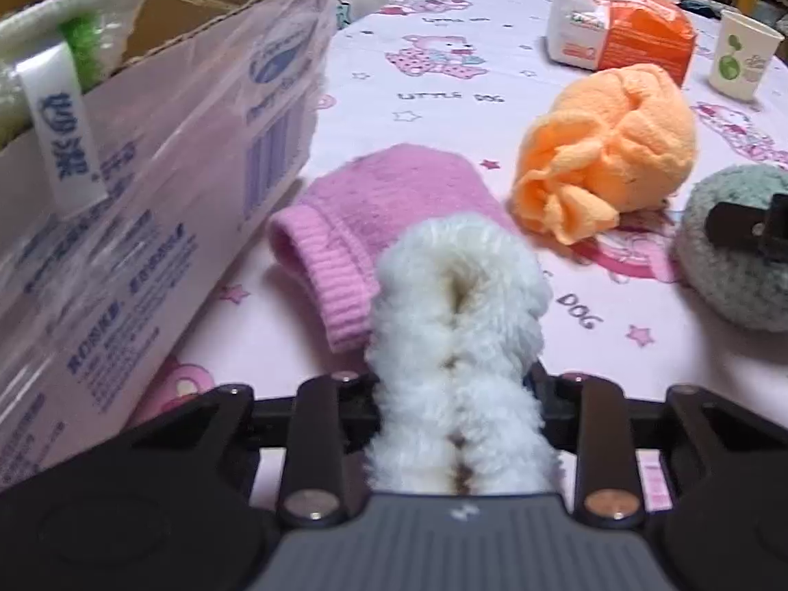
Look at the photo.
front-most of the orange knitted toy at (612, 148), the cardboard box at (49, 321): the cardboard box
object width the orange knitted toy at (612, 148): 61 mm
